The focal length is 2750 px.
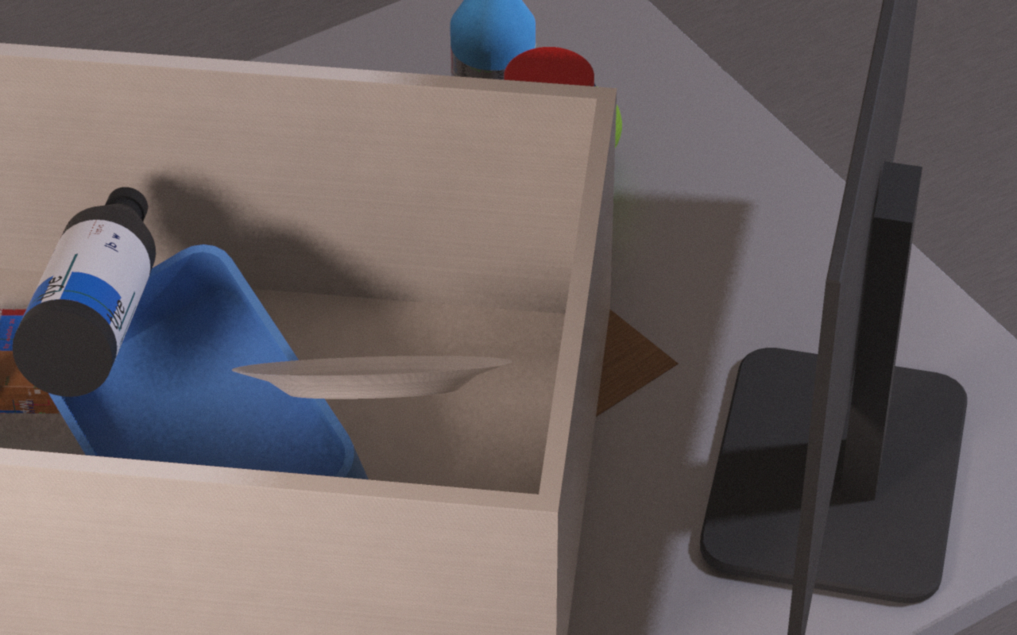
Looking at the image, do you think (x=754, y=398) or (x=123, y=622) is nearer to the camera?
(x=123, y=622)

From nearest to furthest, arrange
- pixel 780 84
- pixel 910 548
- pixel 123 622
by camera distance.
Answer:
pixel 123 622 → pixel 910 548 → pixel 780 84

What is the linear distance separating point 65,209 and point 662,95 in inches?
20.27

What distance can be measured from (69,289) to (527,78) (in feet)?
1.401

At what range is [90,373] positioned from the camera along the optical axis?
1824 millimetres

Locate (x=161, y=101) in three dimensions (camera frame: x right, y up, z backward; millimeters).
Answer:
(-251, 157, -1993)

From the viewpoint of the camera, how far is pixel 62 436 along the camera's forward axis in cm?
201.0

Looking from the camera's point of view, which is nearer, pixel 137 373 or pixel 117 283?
pixel 117 283

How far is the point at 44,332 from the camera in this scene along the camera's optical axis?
1810 mm

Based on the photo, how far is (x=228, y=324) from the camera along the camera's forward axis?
1.995 m

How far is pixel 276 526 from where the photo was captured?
171.1 cm

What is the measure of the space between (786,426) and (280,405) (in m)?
0.368

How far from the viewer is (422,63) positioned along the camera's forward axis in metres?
2.313

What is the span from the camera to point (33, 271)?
213.3cm

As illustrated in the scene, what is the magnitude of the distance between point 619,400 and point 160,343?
0.339m

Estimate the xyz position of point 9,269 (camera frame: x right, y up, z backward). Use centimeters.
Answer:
(-38.7, 3.7, -213.4)

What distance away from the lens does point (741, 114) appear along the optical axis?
226.5 centimetres

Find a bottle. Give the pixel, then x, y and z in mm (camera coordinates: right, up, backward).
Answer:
(87,297), at (-279, 13, -1821)
